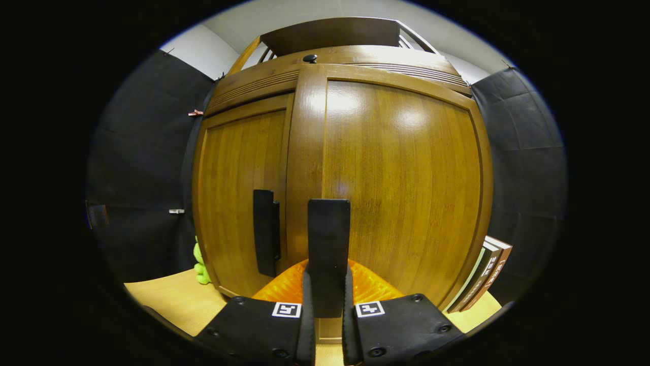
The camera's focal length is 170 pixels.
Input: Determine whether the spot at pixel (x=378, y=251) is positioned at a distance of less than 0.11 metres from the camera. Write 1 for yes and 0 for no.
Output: 0
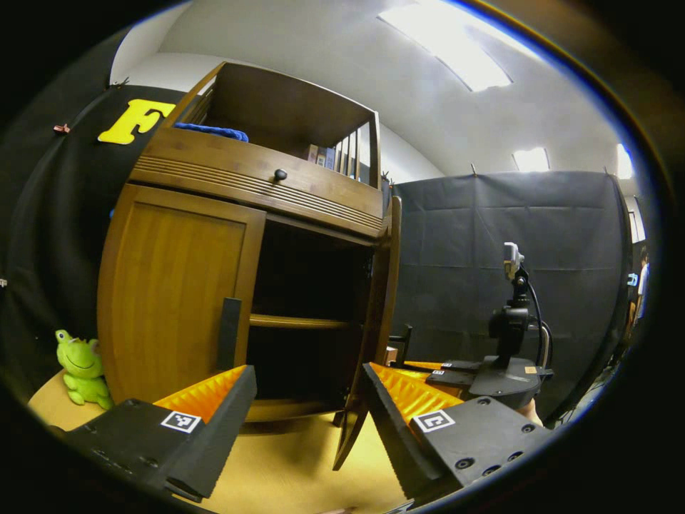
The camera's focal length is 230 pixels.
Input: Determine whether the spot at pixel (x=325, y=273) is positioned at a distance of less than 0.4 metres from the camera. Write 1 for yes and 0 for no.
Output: 0
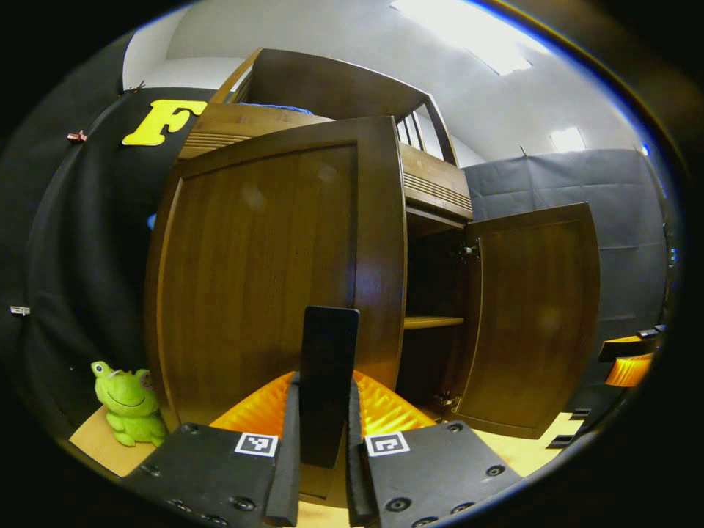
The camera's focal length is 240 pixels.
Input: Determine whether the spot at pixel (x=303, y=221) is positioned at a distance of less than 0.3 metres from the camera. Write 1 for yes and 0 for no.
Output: 1
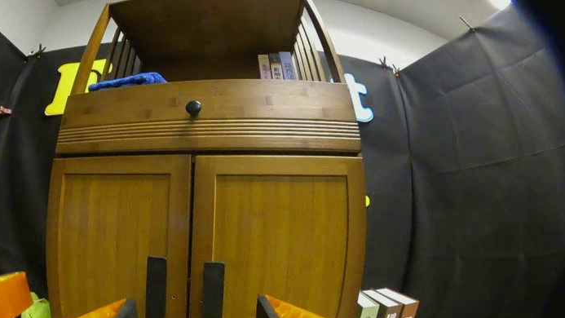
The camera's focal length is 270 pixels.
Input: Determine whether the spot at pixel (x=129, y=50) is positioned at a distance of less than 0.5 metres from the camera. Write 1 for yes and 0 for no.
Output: 0
